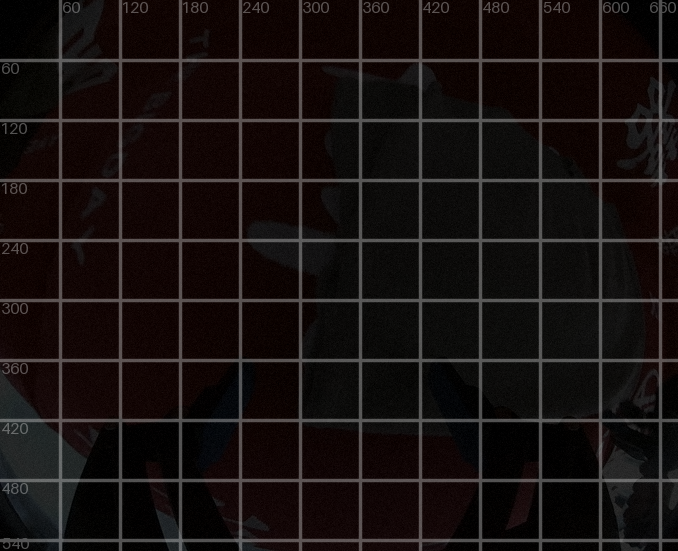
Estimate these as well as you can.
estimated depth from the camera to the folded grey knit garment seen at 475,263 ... 14.4 centimeters.
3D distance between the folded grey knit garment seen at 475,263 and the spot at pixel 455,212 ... 3.4 centimeters.
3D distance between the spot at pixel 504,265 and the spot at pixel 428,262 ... 6.2 centimeters.
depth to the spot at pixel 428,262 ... 13.8 centimeters.
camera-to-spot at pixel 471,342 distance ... 13.5 centimeters.
